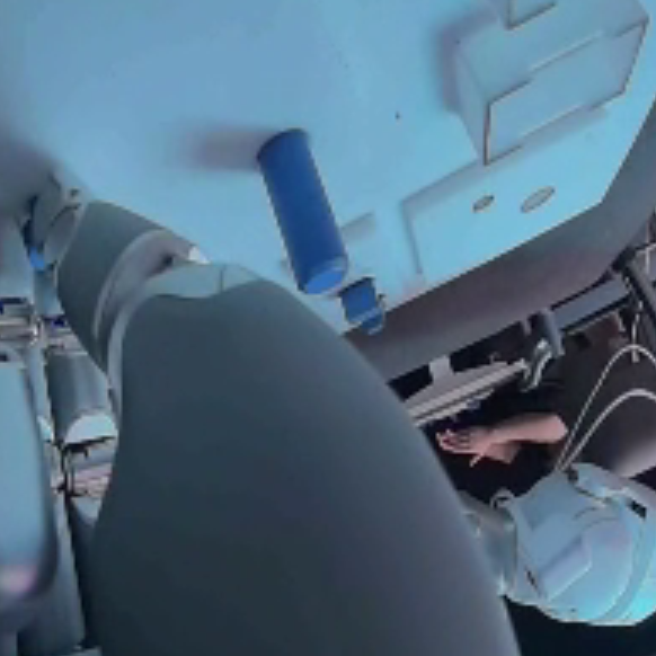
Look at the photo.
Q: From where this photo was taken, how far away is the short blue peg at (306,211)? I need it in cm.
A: 12.6
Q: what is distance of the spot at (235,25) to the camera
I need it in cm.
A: 10.4
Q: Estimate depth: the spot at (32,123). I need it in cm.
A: 9.1
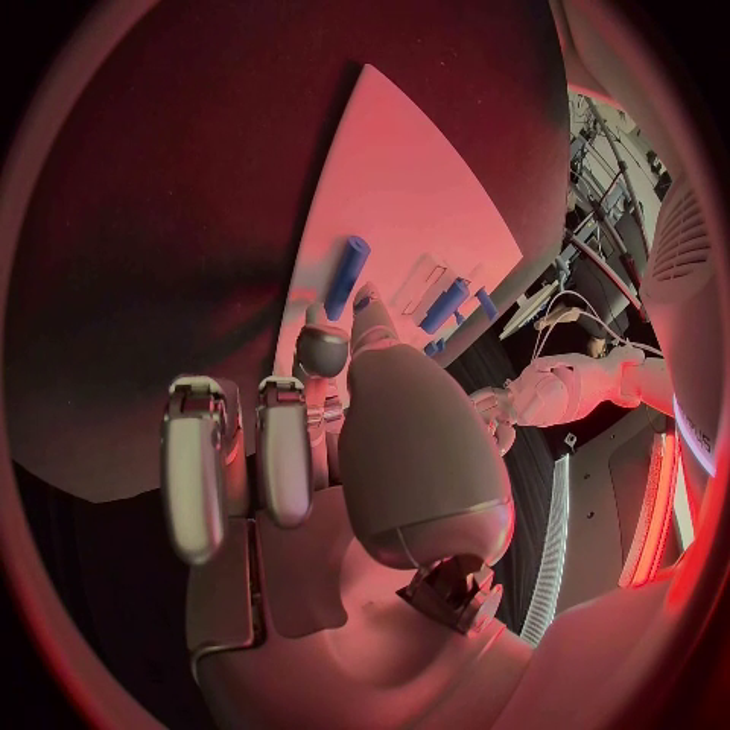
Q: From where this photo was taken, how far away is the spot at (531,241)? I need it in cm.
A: 25.4
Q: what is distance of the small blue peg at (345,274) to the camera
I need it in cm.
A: 11.6
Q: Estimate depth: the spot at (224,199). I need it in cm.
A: 6.5
